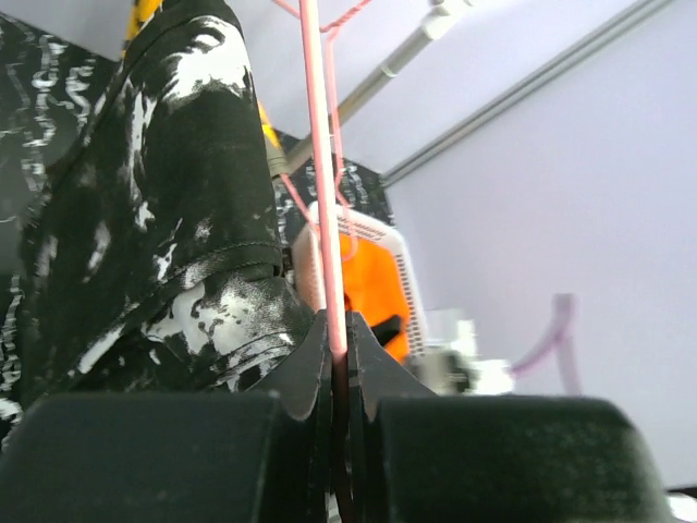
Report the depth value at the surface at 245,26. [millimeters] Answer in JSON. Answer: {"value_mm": 668}
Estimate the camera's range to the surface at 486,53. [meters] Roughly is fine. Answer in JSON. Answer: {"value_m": 0.83}
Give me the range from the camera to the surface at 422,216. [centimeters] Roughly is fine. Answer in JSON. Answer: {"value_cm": 109}
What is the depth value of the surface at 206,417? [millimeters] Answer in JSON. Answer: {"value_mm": 38}
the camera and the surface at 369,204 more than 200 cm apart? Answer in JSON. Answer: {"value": false}
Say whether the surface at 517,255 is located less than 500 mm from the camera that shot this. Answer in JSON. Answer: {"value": false}
